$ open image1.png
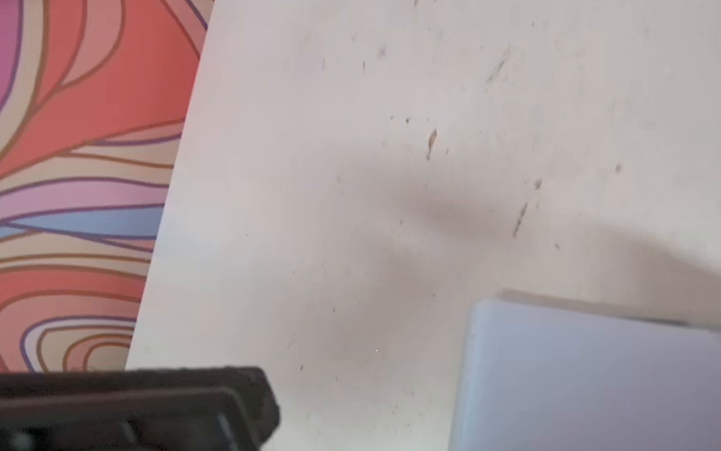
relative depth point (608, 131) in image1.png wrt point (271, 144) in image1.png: -18.3cm
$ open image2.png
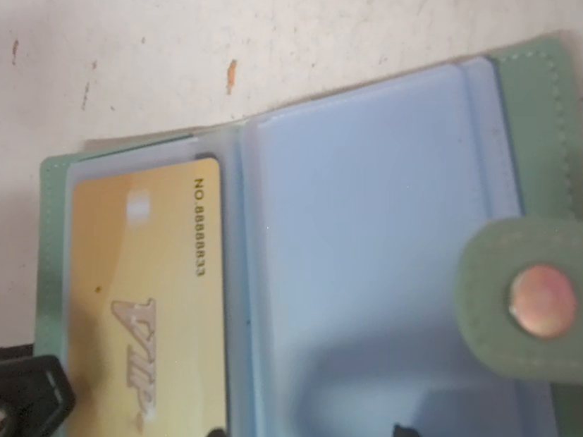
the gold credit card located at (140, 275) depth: 13.8cm
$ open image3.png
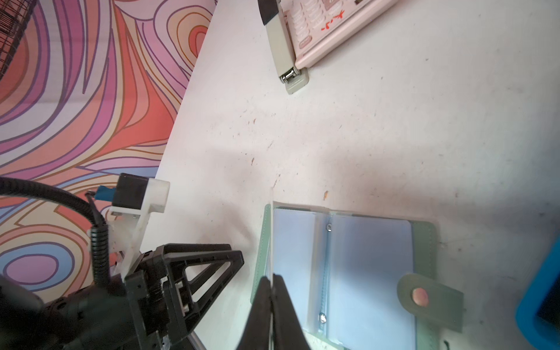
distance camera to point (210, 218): 31.2cm
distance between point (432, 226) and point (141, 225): 24.6cm
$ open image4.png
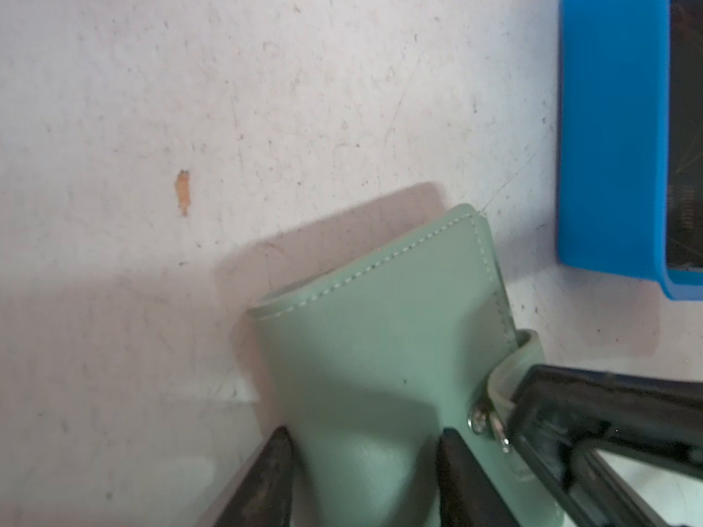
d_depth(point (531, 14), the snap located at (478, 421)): 3.9cm
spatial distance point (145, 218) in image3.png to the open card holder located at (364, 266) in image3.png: 20.3cm
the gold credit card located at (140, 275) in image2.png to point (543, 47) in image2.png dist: 11.5cm
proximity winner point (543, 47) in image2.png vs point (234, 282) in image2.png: point (543, 47) in image2.png
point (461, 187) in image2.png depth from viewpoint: 9.8cm
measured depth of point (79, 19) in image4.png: 7.9cm
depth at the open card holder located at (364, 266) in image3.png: 15.9cm
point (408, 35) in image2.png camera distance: 11.3cm
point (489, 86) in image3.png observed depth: 14.6cm
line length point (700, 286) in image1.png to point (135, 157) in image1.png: 48.9cm
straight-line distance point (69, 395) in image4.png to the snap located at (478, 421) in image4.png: 9.4cm
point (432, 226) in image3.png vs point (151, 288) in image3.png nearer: point (432, 226) in image3.png
